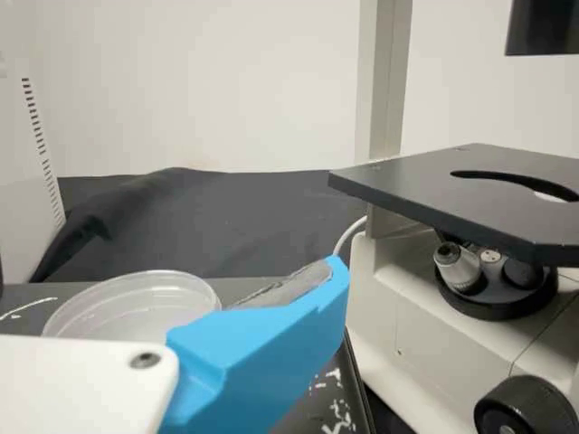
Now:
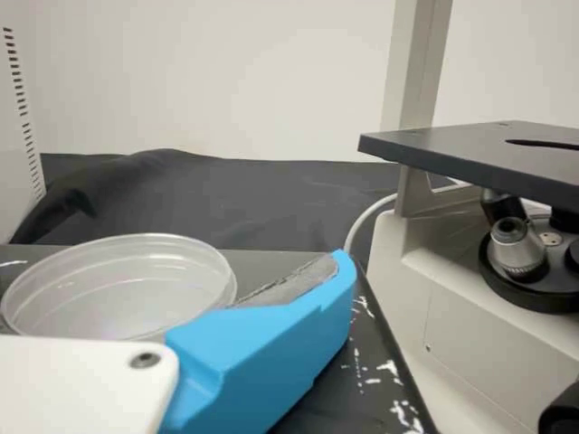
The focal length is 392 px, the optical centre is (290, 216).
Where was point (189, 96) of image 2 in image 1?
[193, 117]
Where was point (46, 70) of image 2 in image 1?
[59, 101]
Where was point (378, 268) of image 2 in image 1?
[355, 285]
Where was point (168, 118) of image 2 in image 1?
[175, 139]
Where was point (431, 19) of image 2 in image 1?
[389, 65]
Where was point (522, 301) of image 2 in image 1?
[467, 311]
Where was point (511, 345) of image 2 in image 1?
[460, 348]
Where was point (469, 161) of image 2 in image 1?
[407, 200]
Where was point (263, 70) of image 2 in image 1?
[261, 89]
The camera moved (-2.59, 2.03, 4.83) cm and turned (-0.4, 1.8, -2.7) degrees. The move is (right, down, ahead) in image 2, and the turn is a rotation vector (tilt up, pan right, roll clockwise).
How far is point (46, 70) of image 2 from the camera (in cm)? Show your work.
Same point in image 1: (59, 101)
Lens distortion: small
With the camera's turn undone = (59, 101) rotated by (0.4, -1.8, 2.7) degrees = (47, 84)
Shift in y = 84 − 70 = 14 px
Pixels from centre = 84 − 216 = -132 px
Depth = (focal length × move down − pixels from centre × move ahead) ÷ shift = (392 × 2.03 − (-132) × 4.83) ÷ 14 = (795.76 − (-637.56)) ÷ 14 = 1433.32 ÷ 14 = 102.4 cm
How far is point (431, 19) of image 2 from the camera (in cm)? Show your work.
Same point in image 1: (389, 65)
Lens distortion: small
With the camera's turn undone = (389, 65) rotated by (0.4, -1.8, 2.7) degrees = (383, 68)
Shift in y = 68 − 19 = 49 px
Pixels from centre = 68 − 216 = -148 px
Depth = (focal length × move down − pixels from centre × move ahead) ÷ shift = (392 × 2.03 − (-148) × 4.83) ÷ 49 = (795.76 − (-714.84)) ÷ 49 = 1510.6 ÷ 49 = 30.8 cm
